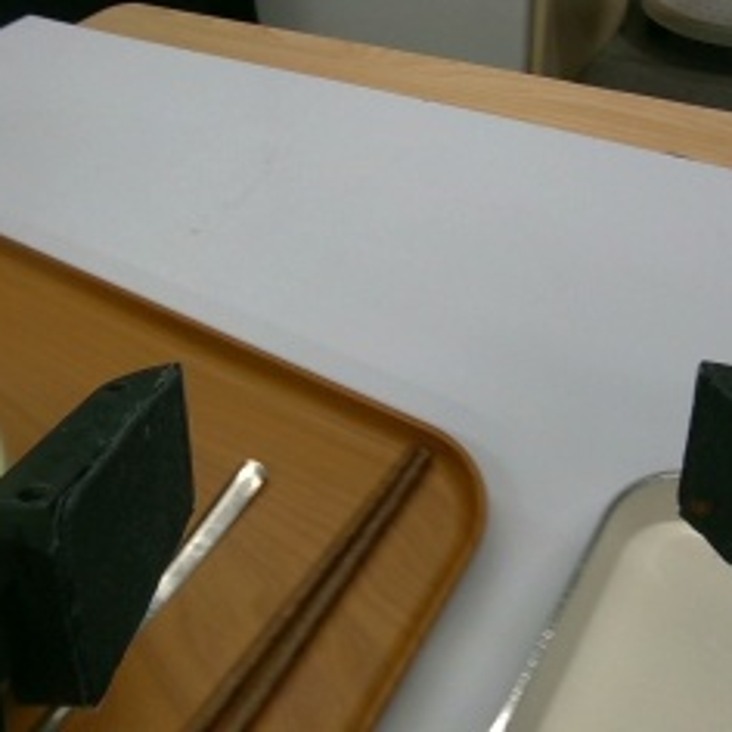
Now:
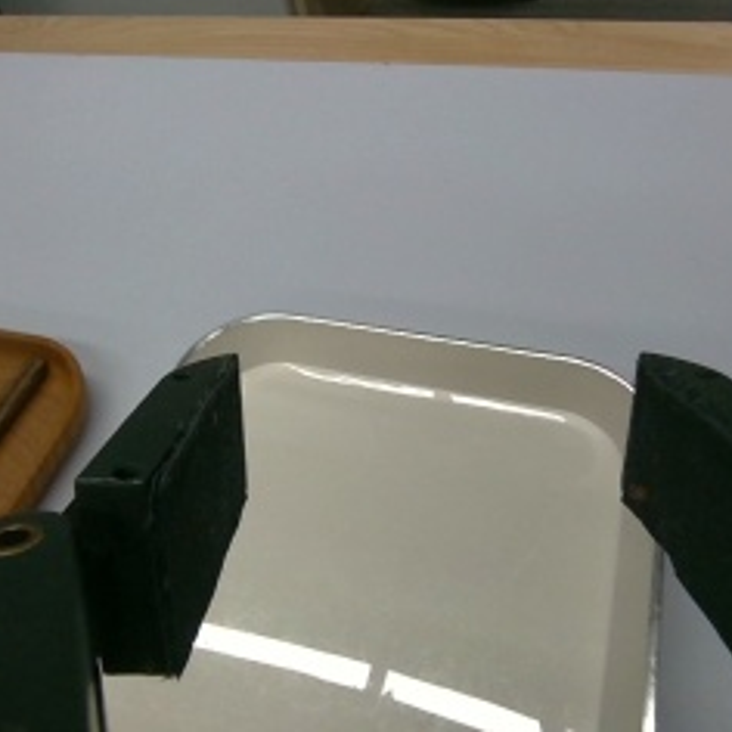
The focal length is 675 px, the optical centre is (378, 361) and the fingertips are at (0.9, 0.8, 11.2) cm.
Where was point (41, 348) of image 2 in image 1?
[431, 439]
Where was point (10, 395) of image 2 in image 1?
[397, 483]
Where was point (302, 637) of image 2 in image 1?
out of view
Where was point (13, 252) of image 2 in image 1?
[376, 309]
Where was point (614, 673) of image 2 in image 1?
out of view
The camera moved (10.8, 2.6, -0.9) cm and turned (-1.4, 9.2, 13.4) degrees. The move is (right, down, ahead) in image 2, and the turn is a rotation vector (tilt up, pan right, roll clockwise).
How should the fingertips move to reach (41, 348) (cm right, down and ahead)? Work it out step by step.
Same point in image 1: (431, 439)
Lens distortion: small
Without the rotation = (431, 439) rotated by (1.4, -9.2, -13.4) degrees = (338, 421)
Disparity in x = 338 − 41 = 297 px
Pixels from centre = 338 − 378 = -40 px
Depth = (focal length × move right − pixels from centre × move ahead) ÷ disparity = (675 × 10.8 − (-40) × (-0.9)) ÷ 297 = (7290 − 36) ÷ 297 = 7254 ÷ 297 = 24.4 cm
Right of the camera = (x − centre x) × depth ÷ focal length = (41 − 378) × 24.4 ÷ 675 = -12.2 cm
Down from the camera = (y − centre y) × depth ÷ focal length = (348 − 361) × 24.4 ÷ 675 = -0.5 cm
From the fingertips = (right, down, depth) − fingertips = (-12.2, -0.5, 24.4) − (0.9, 0.8, 11.2) = (-13.1, -1.3, 13.2) cm
If I closed now, would that point be between the fingertips? no
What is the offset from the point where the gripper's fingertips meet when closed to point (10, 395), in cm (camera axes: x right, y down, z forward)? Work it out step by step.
Same point in image 1: (397, 483)
Lens distortion: small
Without the rotation = (397, 483) rotated by (1.4, -9.2, -13.4) degrees = (315, 472)
Disparity in x = 315 − 10 = 305 px
Pixels from centre = 315 − 378 = -63 px
Depth = (focal length × move right − pixels from centre × move ahead) ÷ disparity = (675 × 10.8 − (-63) × (-0.9)) ÷ 305 = (7290 − 56.7) ÷ 305 = 7233.3 ÷ 305 = 23.7 cm
Right of the camera = (x − centre x) × depth ÷ focal length = (10 − 378) × 23.7 ÷ 675 = -12.9 cm
Down from the camera = (y − centre y) × depth ÷ focal length = (395 − 361) × 23.7 ÷ 675 = 1.2 cm
From the fingertips = (right, down, depth) − fingertips = (-12.9, 1.2, 23.7) − (0.9, 0.8, 11.2) = (-13.8, 0.4, 12.5) cm
If I closed now, would that point be between the fingertips? no
